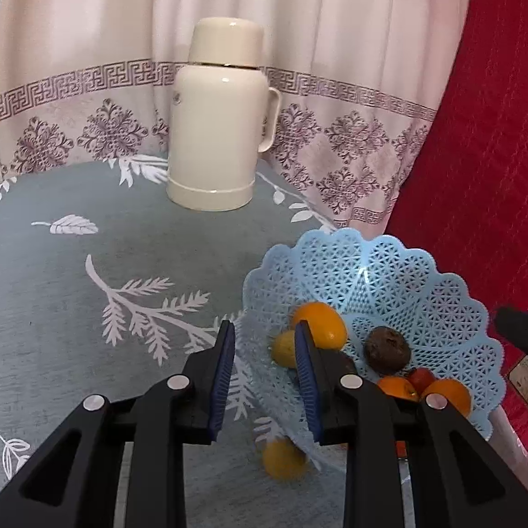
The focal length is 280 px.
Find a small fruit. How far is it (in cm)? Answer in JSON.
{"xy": [327, 327], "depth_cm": 19.2}
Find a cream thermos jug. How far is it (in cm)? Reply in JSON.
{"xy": [225, 108], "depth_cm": 28.5}
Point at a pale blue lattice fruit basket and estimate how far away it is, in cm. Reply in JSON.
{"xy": [376, 282], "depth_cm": 25.6}
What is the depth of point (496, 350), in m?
0.158
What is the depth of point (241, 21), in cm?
23.5
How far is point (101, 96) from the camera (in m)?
0.396
